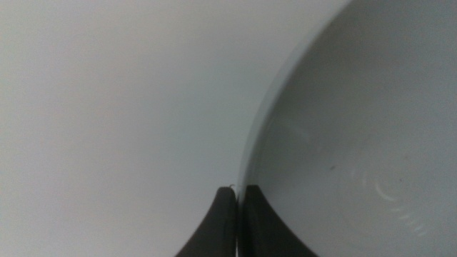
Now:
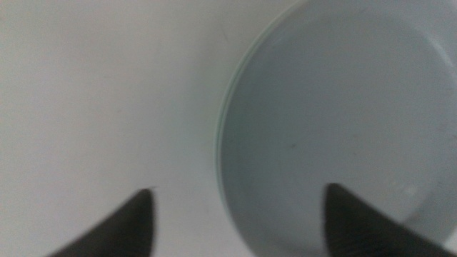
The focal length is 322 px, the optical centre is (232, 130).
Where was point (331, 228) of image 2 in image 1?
on the gripper
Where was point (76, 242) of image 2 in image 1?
on the gripper
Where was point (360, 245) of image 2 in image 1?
on the gripper
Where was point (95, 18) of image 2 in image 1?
[307, 16]
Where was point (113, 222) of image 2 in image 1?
on the gripper
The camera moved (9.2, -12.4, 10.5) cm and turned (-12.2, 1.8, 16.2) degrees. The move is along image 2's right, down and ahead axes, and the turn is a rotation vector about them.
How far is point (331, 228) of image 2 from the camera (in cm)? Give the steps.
In image 1: it moves with the camera, so can't triangulate
Depth by eye ≈ 11.0 cm
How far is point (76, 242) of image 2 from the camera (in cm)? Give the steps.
In image 1: it moves with the camera, so can't triangulate
Depth by eye ≈ 8.1 cm
